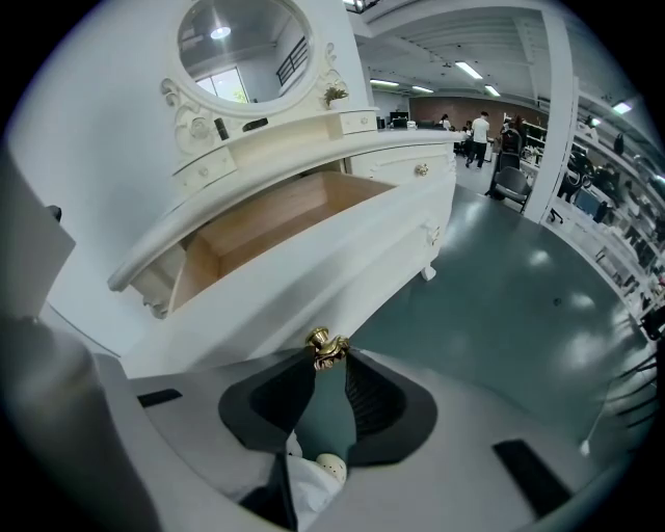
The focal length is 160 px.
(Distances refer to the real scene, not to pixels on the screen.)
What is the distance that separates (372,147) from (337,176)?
9.3 cm

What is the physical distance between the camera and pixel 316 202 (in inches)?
12.98

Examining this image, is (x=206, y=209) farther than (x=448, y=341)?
No

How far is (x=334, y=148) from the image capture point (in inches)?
8.90

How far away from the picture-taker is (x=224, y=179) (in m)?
0.350

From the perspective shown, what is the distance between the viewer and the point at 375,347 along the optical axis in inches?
27.29

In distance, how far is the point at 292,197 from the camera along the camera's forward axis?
297 millimetres

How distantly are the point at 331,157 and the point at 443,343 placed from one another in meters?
0.867

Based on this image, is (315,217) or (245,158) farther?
(245,158)

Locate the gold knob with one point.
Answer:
(324,342)

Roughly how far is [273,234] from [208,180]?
0.941 feet

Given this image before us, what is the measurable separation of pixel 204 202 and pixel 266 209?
0.131m

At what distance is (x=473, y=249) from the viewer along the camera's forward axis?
92.8 cm

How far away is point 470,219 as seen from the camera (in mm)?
1146

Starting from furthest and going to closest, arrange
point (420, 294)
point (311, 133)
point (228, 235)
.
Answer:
1. point (420, 294)
2. point (311, 133)
3. point (228, 235)

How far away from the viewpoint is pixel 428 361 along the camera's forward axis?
604 mm

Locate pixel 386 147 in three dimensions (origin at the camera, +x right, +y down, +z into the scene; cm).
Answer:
(10.9, -25.5, 26.7)

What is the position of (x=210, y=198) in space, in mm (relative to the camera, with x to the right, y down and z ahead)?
(-161, -93, 164)
